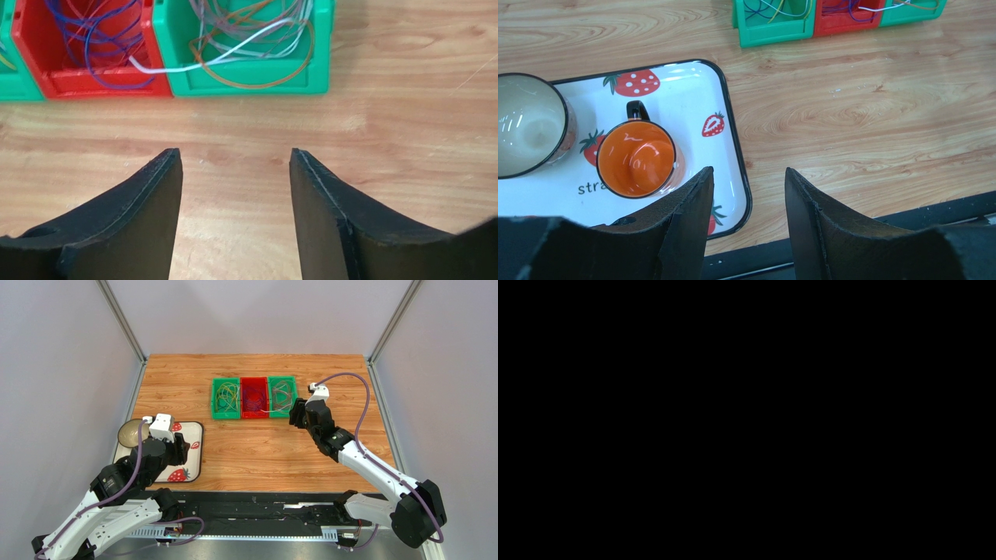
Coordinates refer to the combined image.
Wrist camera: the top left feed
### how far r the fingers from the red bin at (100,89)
~8.2 inches.

